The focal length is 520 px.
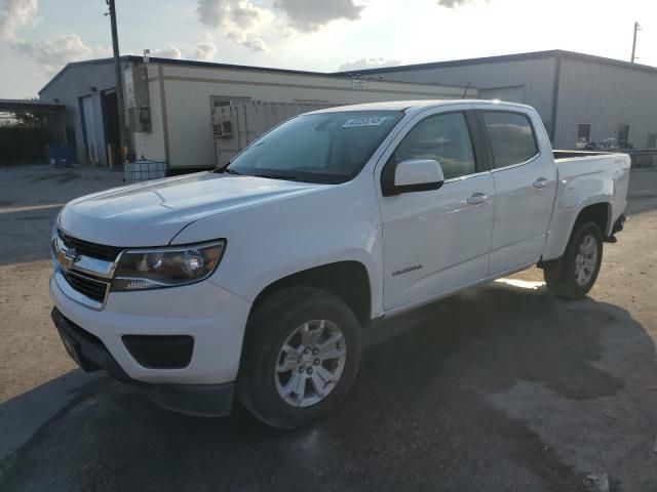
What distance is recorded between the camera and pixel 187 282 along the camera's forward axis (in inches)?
97.5

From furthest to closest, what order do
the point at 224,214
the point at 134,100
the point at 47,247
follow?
the point at 134,100 → the point at 47,247 → the point at 224,214

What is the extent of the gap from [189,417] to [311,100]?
17.2m

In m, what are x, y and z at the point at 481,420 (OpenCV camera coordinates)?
(0.92, 1.05, 3.15)

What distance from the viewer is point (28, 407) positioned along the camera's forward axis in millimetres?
3395

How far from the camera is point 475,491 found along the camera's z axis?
8.32ft

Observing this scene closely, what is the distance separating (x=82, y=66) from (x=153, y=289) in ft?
103

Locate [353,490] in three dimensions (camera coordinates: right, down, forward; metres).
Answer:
(0.12, 1.20, 2.56)

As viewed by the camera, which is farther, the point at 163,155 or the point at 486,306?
the point at 163,155

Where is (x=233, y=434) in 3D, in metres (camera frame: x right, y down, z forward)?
(-0.56, 1.10, 3.06)

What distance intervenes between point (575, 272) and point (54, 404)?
4638 mm

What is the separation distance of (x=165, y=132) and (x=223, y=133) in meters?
1.99

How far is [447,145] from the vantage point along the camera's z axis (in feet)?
12.6

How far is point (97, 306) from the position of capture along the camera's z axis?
8.64 ft

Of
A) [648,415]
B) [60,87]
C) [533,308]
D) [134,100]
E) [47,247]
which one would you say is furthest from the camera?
[60,87]

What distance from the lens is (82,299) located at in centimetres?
275

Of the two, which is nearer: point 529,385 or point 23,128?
point 529,385

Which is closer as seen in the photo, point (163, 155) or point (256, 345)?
point (256, 345)

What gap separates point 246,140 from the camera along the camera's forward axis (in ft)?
52.0

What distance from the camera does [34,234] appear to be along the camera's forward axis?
9172 mm

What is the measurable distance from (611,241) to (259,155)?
403 centimetres

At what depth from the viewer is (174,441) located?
9.80 ft

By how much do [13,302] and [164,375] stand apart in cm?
376
